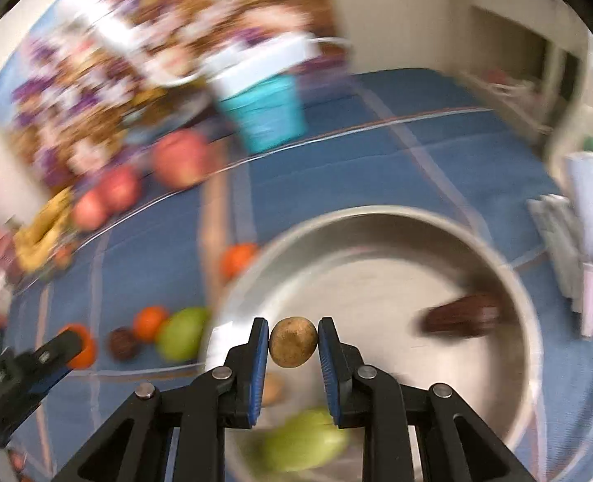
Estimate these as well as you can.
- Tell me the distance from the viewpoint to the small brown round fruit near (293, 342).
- approximately 4.3 in
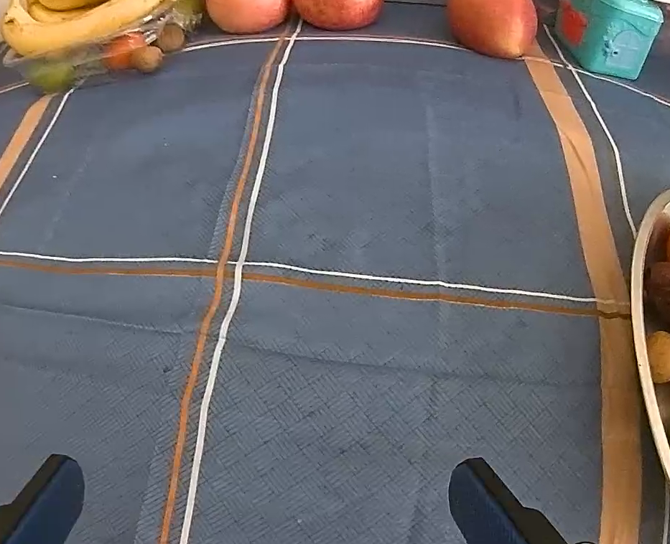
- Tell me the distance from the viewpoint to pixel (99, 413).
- approximately 7.3 in
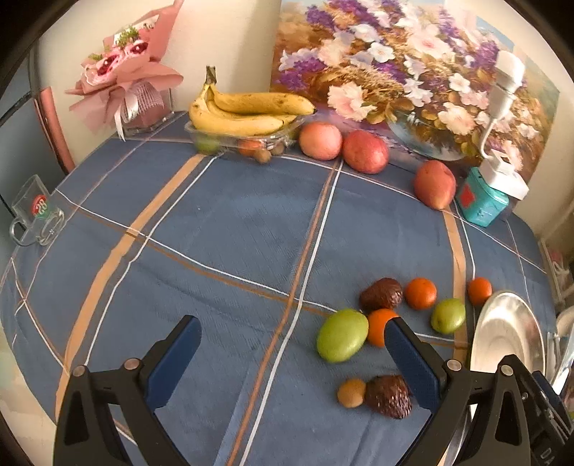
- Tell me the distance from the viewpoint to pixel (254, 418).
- approximately 5.8 in
